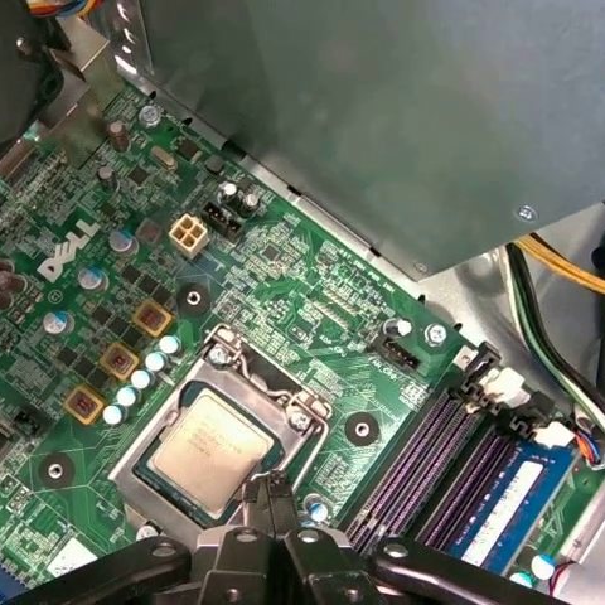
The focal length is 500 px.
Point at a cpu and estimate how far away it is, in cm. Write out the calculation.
Position in the image: (209, 451)
Edges: (179, 489), (238, 414)
Span in the image = √((238 − 179)² + (489 − 414)²) = 95 px
Physical span ≈ 3.2 cm
Depth = focal length × physical span / span in the image = 500 × 3.2 / 95 = 16.8 cm
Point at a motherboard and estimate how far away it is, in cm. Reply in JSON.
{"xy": [314, 291], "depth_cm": 18.2}
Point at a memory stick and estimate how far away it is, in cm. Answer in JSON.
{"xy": [506, 499], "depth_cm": 15.7}
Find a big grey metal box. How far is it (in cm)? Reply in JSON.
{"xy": [364, 112], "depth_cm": 12.8}
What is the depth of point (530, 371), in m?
0.19
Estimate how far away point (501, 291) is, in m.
0.20
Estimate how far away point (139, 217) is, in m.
0.18
